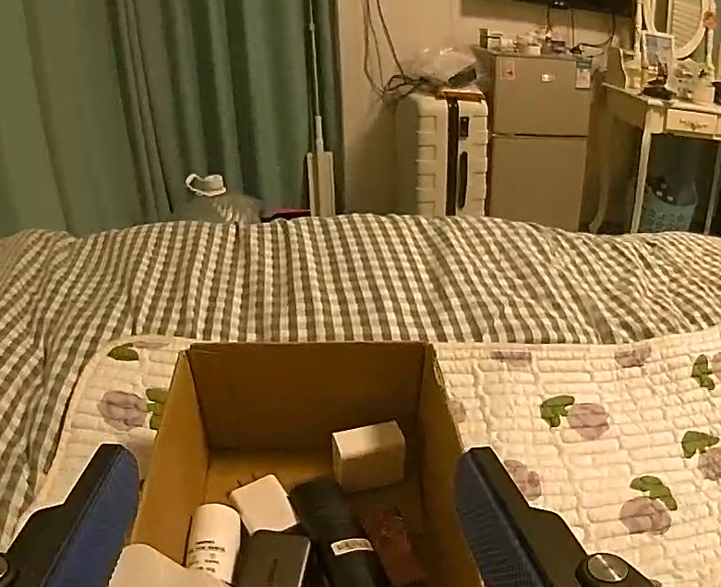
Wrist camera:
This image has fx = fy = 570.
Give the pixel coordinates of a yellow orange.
I don't see a yellow orange.
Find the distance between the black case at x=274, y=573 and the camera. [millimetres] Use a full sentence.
The camera sees the black case at x=274, y=573 at a depth of 321 mm.
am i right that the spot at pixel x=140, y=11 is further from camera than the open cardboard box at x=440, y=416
yes
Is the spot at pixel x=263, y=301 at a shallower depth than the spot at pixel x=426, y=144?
yes
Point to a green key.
I can't answer that: there isn't a green key in the photo.
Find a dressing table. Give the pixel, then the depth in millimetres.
x=694, y=120, 1884 mm
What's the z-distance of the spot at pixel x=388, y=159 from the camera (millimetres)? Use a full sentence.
The camera's distance to the spot at pixel x=388, y=159 comes out to 2394 mm.
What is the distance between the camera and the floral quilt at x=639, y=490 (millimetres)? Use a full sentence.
The floral quilt at x=639, y=490 lies at roughly 427 mm from the camera.
